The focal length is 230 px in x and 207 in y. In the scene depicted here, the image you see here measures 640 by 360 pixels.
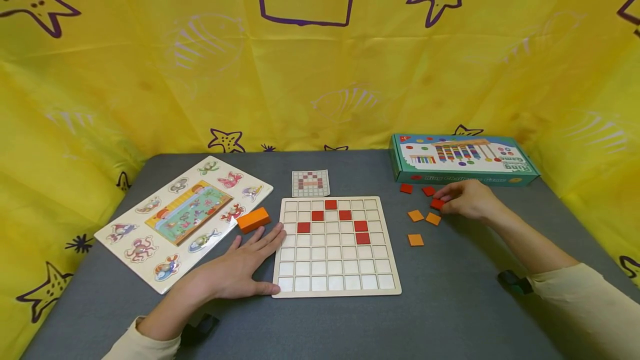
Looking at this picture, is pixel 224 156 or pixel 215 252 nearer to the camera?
pixel 215 252

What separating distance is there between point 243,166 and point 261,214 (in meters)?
0.184

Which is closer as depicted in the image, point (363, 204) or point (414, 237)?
point (414, 237)

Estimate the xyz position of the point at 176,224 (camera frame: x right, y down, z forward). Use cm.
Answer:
(-30.9, 10.7, 48.8)

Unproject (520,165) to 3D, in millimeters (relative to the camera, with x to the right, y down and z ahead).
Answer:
(457, -34, 541)

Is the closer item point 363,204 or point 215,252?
point 215,252

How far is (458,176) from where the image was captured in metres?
0.546

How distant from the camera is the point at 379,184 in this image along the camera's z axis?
564mm

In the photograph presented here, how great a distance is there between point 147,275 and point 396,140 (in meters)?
0.618

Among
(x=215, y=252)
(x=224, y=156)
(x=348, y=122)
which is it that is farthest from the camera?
(x=224, y=156)

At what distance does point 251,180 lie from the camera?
56.7cm

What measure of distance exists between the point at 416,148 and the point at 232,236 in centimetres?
47.9

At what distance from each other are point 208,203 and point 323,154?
0.314 meters

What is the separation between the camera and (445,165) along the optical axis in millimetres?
544

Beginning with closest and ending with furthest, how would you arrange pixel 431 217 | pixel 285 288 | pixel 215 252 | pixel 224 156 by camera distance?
pixel 285 288 → pixel 215 252 → pixel 431 217 → pixel 224 156

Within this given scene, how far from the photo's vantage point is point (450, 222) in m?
0.492

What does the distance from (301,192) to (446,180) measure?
34.5 centimetres

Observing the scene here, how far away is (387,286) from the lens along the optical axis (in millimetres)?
408

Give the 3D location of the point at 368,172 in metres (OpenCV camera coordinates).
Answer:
(0.115, -0.019, 0.593)

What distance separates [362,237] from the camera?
18.46 inches

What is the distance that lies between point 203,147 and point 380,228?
1.665 feet

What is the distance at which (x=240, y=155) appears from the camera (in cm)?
64.0

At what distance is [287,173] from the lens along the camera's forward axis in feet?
1.925
